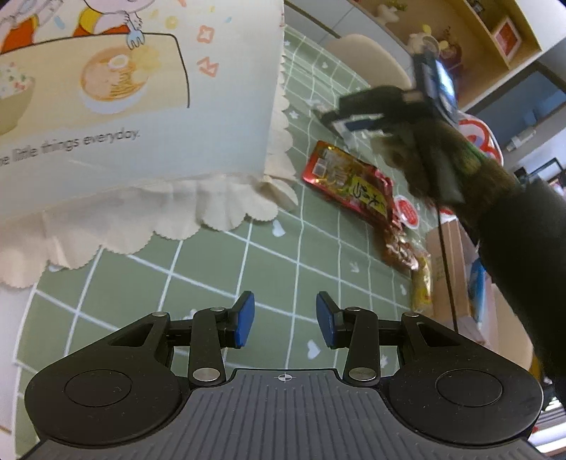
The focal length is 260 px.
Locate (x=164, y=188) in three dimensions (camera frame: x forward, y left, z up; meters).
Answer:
(0.170, 0.083, 0.032)

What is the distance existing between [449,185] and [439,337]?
0.686 feet

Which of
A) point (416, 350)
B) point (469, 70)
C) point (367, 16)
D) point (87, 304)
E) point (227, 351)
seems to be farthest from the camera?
point (469, 70)

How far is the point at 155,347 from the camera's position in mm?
69

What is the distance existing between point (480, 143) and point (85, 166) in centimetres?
60.0

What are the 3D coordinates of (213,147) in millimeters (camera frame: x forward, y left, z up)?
(181, 51, 62)

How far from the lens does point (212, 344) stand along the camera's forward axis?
7.4 centimetres

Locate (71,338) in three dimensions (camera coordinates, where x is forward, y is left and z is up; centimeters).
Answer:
(10.9, 12.4, -6.2)

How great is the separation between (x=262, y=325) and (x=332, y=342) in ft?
0.33

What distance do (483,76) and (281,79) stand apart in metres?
1.52

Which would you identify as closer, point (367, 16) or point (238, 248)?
point (238, 248)

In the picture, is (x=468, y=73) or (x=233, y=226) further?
(x=468, y=73)

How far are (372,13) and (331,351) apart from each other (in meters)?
1.60

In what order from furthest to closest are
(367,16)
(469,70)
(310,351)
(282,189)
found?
(469,70) > (367,16) > (282,189) > (310,351)

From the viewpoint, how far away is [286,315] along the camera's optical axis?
0.20m

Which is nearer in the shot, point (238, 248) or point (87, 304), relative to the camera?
point (87, 304)

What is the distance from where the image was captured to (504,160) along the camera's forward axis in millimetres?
1737

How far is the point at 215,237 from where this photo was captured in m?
0.20

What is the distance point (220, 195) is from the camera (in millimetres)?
204

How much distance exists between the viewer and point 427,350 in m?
0.07

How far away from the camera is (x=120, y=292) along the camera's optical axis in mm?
139

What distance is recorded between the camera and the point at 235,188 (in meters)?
0.22

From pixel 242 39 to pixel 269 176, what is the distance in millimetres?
135
